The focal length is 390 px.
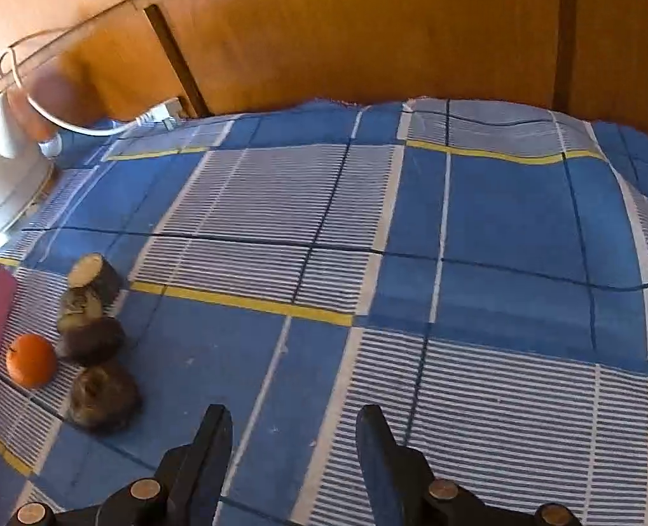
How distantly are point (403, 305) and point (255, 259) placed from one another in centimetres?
10.1

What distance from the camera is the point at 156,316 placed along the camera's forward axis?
0.785 ft

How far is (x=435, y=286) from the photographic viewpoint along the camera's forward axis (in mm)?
212

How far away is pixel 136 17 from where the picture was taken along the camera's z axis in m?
0.332

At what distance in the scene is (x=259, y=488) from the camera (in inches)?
6.31

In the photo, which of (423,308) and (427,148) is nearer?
(423,308)

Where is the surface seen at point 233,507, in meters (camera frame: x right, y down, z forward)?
(-0.042, 0.115, 0.155)

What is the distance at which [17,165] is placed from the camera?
34.8cm

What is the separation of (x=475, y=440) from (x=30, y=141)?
1.742 feet

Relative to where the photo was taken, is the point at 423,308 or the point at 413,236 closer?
the point at 423,308

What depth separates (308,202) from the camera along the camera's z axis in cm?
27.6

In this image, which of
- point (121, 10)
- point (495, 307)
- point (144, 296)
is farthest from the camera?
point (121, 10)

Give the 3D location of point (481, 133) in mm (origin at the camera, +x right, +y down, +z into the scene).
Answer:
(129, -108, 289)

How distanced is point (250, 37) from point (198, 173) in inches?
6.01

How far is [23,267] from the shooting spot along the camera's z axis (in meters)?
0.310

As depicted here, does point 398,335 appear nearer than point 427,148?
Yes

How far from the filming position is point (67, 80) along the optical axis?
0.408 metres

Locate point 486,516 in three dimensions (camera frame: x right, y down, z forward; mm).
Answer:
(37, 53, 67)

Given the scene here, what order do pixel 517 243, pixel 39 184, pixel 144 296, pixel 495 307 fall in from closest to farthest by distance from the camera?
pixel 495 307 → pixel 517 243 → pixel 144 296 → pixel 39 184

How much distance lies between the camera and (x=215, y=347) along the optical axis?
0.706ft

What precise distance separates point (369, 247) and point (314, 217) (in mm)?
49

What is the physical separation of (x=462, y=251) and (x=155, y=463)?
212 mm

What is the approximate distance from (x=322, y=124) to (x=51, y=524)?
1.102ft
